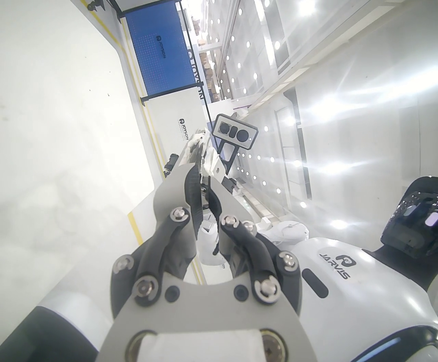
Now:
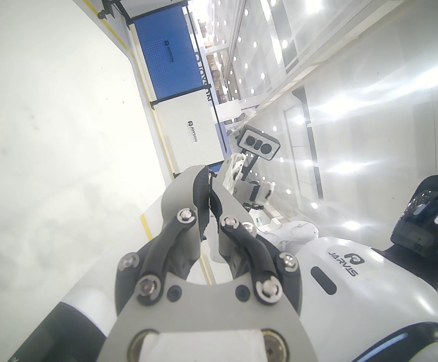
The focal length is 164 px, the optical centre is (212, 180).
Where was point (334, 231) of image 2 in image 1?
[321, 230]
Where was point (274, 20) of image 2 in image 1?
[267, 21]
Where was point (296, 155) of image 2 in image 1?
[286, 155]
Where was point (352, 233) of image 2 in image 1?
[338, 232]
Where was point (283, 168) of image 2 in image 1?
[273, 168]
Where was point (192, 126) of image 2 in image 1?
[184, 124]
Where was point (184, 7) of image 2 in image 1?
[177, 2]
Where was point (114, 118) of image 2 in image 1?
[98, 111]
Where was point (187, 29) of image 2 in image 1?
[180, 26]
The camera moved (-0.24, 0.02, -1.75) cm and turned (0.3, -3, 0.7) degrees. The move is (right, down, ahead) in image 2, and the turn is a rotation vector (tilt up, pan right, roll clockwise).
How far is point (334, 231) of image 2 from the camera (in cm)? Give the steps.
Same point in image 1: (321, 230)
Lens distortion: small
Without the rotation = (321, 230) rotated by (-0.3, 3, -0.7) degrees = (335, 231)
Disparity in x = 335 - 334 = 1 px, too small to triangulate
Depth by eye ≈ 406.4 cm
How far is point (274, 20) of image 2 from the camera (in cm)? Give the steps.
Same point in image 1: (267, 21)
Lens distortion: too large to triangulate
Depth by eye ≈ 382.0 cm
